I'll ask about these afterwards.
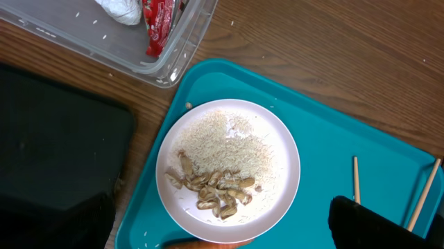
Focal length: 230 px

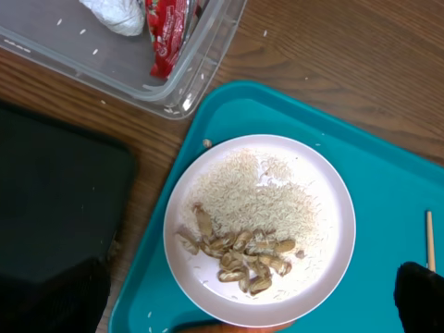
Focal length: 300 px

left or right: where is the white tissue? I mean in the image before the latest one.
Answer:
Left.
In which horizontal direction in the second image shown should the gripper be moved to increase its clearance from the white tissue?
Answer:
Right.
